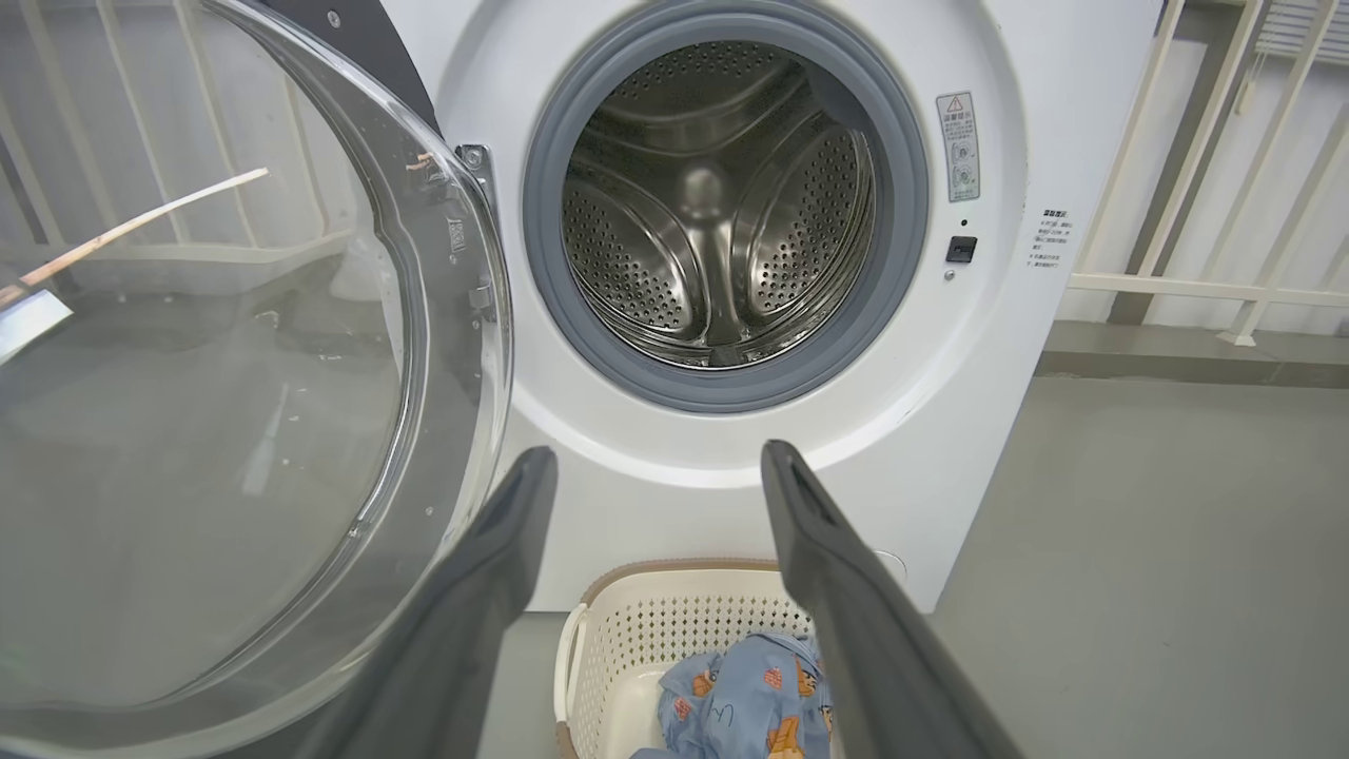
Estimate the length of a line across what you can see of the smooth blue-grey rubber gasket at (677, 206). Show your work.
True span ~ 31.8 cm
Endpoints: (523, 206), (927, 206)
Span in the image = 927 - 523 = 404 px
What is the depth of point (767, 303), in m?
0.78
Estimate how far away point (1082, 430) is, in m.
1.02
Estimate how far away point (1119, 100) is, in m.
0.36
